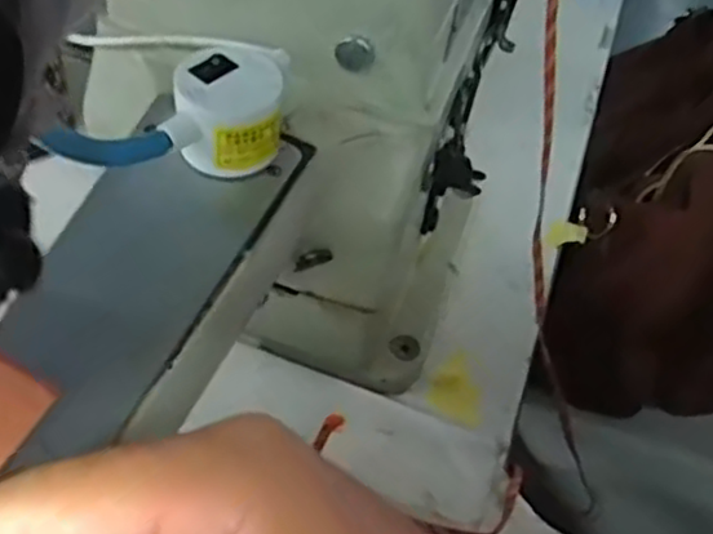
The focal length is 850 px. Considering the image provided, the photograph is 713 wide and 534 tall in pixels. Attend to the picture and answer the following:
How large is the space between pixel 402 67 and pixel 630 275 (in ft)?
0.960

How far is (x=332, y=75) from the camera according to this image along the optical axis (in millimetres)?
322

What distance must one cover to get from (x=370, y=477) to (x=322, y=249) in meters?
0.101

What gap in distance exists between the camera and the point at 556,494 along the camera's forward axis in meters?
0.717

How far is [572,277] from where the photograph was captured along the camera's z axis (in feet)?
1.804

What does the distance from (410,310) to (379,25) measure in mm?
186

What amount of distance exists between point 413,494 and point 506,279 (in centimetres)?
15.9

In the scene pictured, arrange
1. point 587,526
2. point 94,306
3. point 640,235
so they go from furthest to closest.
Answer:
point 587,526, point 640,235, point 94,306

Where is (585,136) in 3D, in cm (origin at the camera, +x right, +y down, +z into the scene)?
(15.4, -8.8, 56.8)

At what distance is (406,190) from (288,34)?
7.7cm

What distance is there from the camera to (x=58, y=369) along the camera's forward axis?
0.240 metres

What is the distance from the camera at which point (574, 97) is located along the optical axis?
23.64 inches

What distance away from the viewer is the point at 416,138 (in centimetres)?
32.9

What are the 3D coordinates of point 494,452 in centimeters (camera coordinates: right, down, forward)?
(6.4, 8.6, 40.4)

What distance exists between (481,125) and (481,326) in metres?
0.174

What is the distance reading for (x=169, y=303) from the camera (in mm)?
265

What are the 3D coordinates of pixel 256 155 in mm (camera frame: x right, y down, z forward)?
(-35, -39, 291)

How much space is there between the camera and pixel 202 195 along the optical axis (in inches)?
11.57

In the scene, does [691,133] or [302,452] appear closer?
[302,452]

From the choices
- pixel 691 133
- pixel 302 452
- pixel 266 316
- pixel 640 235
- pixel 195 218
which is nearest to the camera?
pixel 302 452

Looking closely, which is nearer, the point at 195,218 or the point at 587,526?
the point at 195,218

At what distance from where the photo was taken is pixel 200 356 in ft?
0.871

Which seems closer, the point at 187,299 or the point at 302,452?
the point at 302,452
